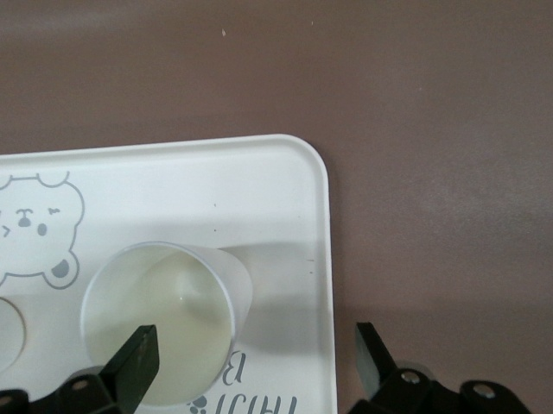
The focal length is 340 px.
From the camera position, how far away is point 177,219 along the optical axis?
242mm

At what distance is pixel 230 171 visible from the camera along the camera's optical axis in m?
0.237

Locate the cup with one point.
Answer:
(161, 323)

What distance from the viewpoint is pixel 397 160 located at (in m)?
0.224

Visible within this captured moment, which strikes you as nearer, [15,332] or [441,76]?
[441,76]

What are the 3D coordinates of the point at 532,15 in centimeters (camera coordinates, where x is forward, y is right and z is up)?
(21.6, 16.5, 12.5)

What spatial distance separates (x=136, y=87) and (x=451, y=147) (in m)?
0.232

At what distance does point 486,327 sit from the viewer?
8.34 inches

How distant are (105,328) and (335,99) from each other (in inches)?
7.82

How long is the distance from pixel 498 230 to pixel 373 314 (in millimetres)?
97

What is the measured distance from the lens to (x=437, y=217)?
219 millimetres

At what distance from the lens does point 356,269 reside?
0.738ft

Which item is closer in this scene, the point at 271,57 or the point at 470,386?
the point at 470,386

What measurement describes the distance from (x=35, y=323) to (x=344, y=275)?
9.34 inches

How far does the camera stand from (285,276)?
229 mm

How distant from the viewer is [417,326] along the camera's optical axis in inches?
8.57

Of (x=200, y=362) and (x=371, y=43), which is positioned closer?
(x=200, y=362)

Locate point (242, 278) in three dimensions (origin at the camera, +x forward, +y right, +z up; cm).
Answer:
(21.9, -2.4, -4.6)
